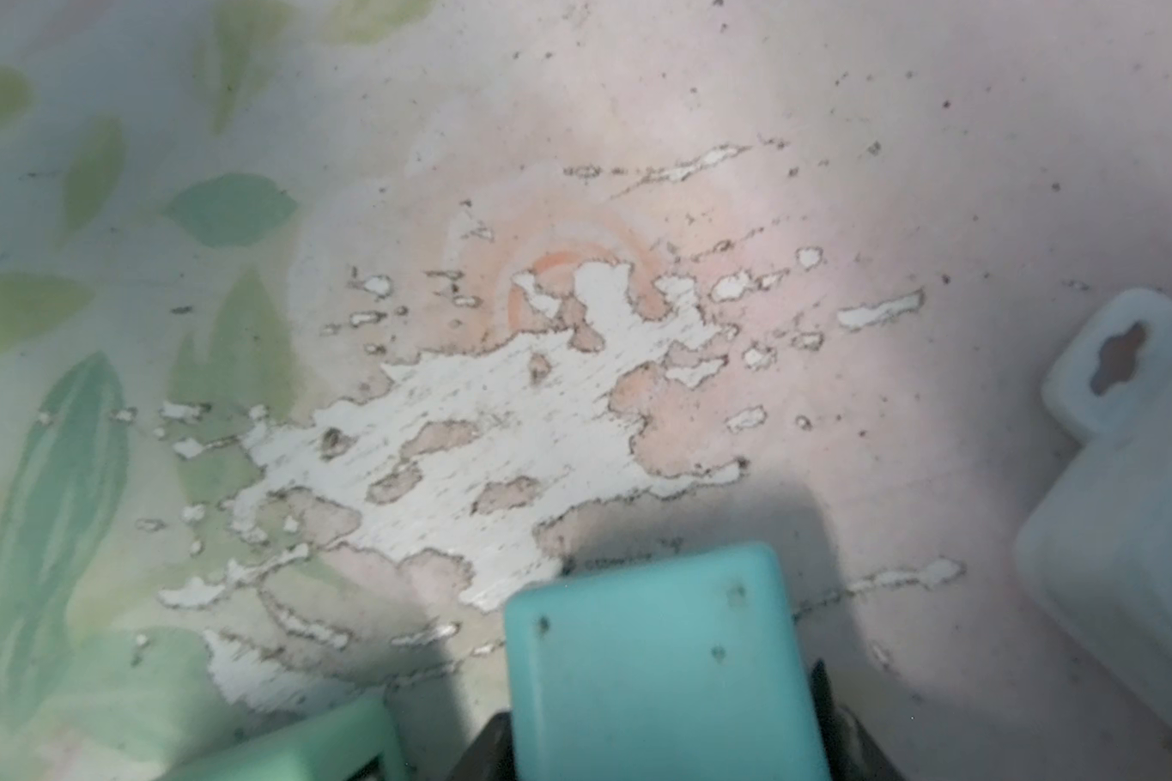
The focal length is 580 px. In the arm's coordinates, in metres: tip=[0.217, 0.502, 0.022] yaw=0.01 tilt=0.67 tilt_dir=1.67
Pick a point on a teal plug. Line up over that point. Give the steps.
Teal plug: at (642, 645)
Going straight down, the gripper lands at: (653, 741)
Offset right in the image ~ 0.000 m
Offset up in the image ~ 0.017 m
Image right, in the arm's axes = (cos(yaw), sin(yaw)) = (cos(0.01), sin(0.01)) = (1.000, 0.010)
Image up, in the arm's axes = (-sin(yaw), cos(yaw)) = (-0.010, 1.000)
Move = offset right * image right + offset up * image up = 0.000 * (1.000, 0.010) + 0.017 * (-0.010, 1.000) = (0.000, 0.017) m
Goal = tip + move = (0.217, 0.502) + (0.000, 0.017) = (0.217, 0.519) m
Distance to move = sqrt(0.000**2 + 0.017**2) = 0.017 m
Already lined up (within 0.02 m)? 0.017 < 0.02, so yes
